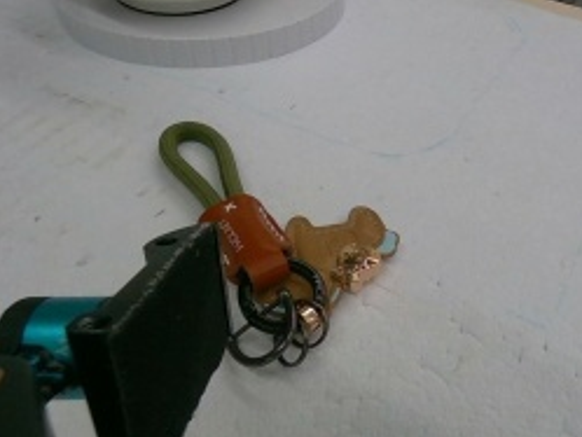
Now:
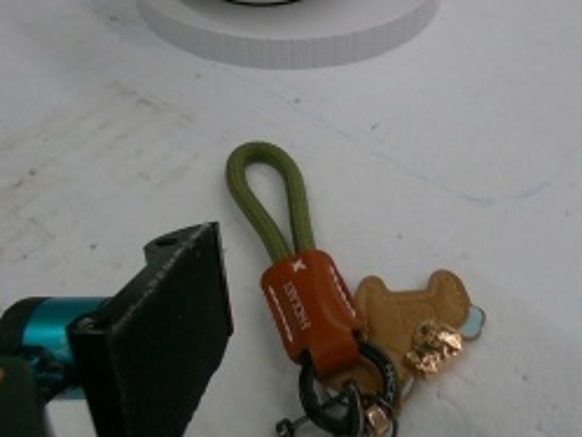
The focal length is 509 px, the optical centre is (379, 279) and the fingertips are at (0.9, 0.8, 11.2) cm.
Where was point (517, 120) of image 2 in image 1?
[418, 93]
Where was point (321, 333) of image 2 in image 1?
[255, 255]
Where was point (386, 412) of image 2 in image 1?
[317, 311]
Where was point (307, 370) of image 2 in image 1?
[244, 288]
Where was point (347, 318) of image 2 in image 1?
[276, 242]
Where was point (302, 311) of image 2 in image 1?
[236, 239]
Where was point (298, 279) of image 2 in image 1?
[230, 216]
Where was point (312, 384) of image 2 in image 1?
[250, 298]
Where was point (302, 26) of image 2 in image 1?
[220, 29]
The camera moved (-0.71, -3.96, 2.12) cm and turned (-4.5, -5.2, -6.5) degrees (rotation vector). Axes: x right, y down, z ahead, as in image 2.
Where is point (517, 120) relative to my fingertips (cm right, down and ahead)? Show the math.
Match in image 1: (418, 93)
Lens distortion: small
Without the rotation = (418, 93) rotated by (4.5, 5.2, 6.5) degrees = (491, 52)
Shift in y = 52 - 120 = -68 px
Pixels from centre = 52 - 279 = -227 px
Depth = (focal length * move down - pixels from centre * move ahead) / shift = (509 * (-3.96) - (-227) * 2.12) / (-68) = (-2015.64 - (-481.24)) / (-68) = -1534.4 / (-68) = 22.6 cm
Right of the camera = (x - centre x) * depth / focal length = (517 - 379) * 22.6 / 509 = 6.1 cm
Down from the camera = (y - centre y) * depth / focal length = (120 - 279) * 22.6 / 509 = -7.1 cm
Offset = (right, down, depth) - fingertips = (6.1, -7.1, 22.6) - (0.9, 0.8, 11.2) = (5.2, -7.9, 11.4) cm
Between the fingers? no
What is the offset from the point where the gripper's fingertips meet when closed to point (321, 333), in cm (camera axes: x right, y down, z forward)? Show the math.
Match in image 1: (255, 255)
Lens distortion: small
Without the rotation = (255, 255) rotated by (4.5, 5.2, 6.5) degrees = (308, 204)
Shift in y = 204 - 333 = -129 px
Pixels from centre = 204 - 279 = -75 px
Depth = (focal length * move down - pixels from centre * move ahead) / shift = (509 * (-3.96) - (-75) * 2.12) / (-129) = (-2015.64 - (-159)) / (-129) = -1856.64 / (-129) = 14.4 cm
Right of the camera = (x - centre x) * depth / focal length = (321 - 379) * 14.4 / 509 = -1.6 cm
Down from the camera = (y - centre y) * depth / focal length = (333 - 279) * 14.4 / 509 = 1.5 cm
Offset = (right, down, depth) - fingertips = (-1.6, 1.5, 14.4) - (0.9, 0.8, 11.2) = (-2.5, 0.7, 3.2) cm
Between the fingers? no
